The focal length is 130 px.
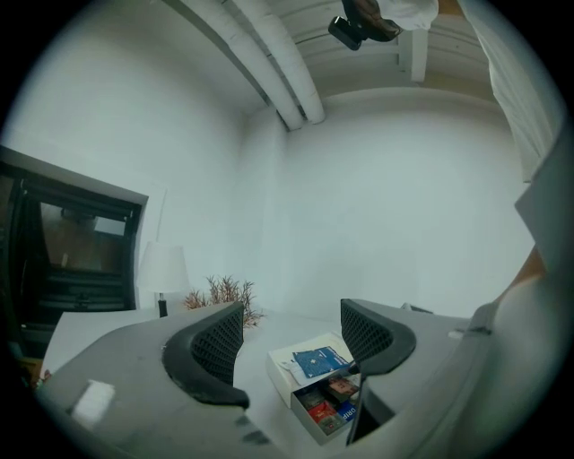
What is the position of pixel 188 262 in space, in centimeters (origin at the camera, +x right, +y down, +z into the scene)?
(-64.8, 20.8, 75.3)

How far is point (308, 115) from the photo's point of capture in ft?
3.303

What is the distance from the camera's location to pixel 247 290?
1.425 ft

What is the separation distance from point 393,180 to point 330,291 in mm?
869

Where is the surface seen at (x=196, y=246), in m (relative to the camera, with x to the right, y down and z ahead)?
(-0.619, 0.113, 0.811)

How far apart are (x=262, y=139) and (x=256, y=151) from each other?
13.5 centimetres

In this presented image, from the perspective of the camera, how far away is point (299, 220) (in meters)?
1.009

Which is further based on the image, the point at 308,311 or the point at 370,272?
the point at 308,311

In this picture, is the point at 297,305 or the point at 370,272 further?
the point at 297,305

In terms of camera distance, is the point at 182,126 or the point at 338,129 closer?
the point at 182,126

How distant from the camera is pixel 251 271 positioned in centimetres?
87.5

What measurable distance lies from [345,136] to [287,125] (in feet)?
1.928

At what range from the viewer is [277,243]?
0.990m

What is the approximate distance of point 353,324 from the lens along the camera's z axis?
8.7 centimetres

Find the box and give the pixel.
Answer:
[281, 373]

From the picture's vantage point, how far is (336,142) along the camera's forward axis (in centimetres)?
96.3

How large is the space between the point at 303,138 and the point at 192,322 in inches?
54.84

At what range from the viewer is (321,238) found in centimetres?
91.8
